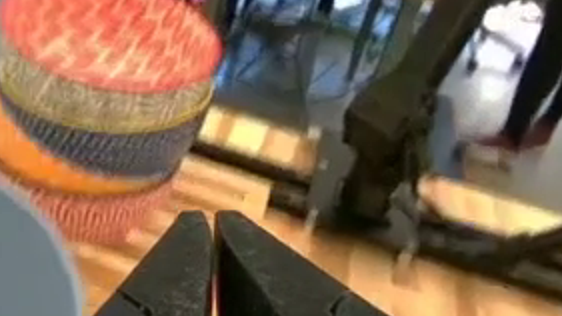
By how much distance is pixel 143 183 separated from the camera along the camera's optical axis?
0.34 m

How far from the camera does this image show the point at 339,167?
0.82m

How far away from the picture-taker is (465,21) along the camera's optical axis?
2.287 ft

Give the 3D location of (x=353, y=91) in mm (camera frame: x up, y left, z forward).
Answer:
(312, -312, 3098)

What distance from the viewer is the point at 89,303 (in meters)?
0.36

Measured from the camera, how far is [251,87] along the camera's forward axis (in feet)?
9.31

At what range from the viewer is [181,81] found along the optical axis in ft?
1.03

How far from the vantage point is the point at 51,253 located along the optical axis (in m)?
0.20

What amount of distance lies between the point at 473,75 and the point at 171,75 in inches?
148.35

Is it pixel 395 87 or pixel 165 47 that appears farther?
pixel 395 87

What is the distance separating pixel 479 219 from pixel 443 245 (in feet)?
0.28

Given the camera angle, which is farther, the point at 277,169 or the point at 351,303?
the point at 277,169

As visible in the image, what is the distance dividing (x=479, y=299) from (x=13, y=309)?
63.5cm

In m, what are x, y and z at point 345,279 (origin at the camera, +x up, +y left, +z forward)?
(-0.129, -0.063, 0.727)

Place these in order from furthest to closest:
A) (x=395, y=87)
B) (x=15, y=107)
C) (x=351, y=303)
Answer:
(x=395, y=87), (x=15, y=107), (x=351, y=303)

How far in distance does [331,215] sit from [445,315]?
0.16 meters

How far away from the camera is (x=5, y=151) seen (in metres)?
0.32

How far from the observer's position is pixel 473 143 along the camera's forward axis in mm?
3092

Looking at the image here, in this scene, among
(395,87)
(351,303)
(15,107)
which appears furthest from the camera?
(395,87)

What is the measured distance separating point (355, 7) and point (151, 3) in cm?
327.3

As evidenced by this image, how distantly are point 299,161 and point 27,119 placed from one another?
572 mm

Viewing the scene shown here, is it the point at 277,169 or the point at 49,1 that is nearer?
the point at 49,1

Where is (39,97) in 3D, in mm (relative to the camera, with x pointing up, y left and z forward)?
(29, 114, 291)
